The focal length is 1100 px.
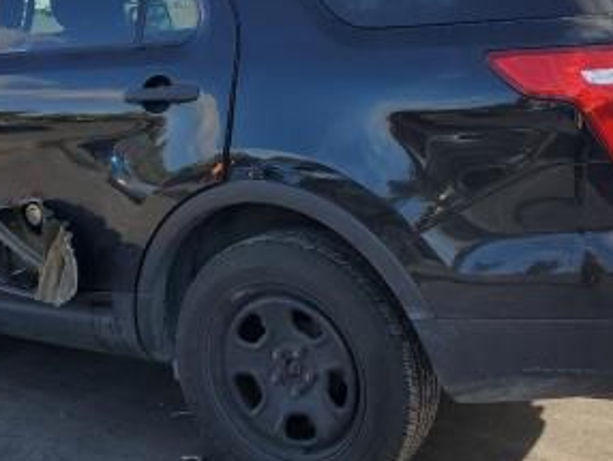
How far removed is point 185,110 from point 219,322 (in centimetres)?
66

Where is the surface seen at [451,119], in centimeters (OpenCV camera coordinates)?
(38, -29, 287)

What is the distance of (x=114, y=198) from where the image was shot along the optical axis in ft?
11.6

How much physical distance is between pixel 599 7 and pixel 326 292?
1.07 meters

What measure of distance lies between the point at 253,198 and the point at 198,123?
1.00 ft

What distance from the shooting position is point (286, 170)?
10.3ft

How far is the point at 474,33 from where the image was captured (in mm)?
2882

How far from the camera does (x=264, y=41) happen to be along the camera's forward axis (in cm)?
319

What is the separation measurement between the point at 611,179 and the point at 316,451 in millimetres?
1218

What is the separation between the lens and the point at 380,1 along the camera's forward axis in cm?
306

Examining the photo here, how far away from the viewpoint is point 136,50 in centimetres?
350

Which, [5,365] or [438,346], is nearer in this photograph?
[438,346]

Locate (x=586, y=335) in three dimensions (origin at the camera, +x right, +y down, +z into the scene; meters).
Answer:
(0.71, 0.27, 2.86)

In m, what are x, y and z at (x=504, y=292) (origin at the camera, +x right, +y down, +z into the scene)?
(0.51, 0.16, 2.90)

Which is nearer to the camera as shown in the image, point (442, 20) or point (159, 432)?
point (442, 20)

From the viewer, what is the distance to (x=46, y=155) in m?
3.68

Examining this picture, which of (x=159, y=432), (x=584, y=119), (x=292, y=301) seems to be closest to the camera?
(x=584, y=119)

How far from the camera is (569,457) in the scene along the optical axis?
3701 mm

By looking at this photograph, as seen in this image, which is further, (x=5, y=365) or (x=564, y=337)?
(x=5, y=365)

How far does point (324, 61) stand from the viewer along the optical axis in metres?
3.07

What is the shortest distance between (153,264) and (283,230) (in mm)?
490

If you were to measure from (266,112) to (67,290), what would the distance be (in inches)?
41.0

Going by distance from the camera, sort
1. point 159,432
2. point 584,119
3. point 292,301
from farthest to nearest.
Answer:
point 159,432 → point 292,301 → point 584,119
